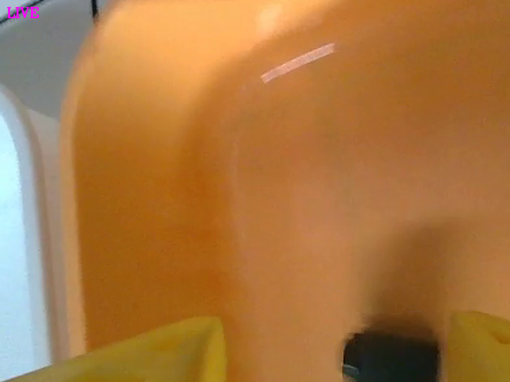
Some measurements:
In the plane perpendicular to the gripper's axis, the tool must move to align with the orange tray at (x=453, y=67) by 4.1cm right and 2.2cm up.
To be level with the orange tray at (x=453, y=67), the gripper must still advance 9.5cm.
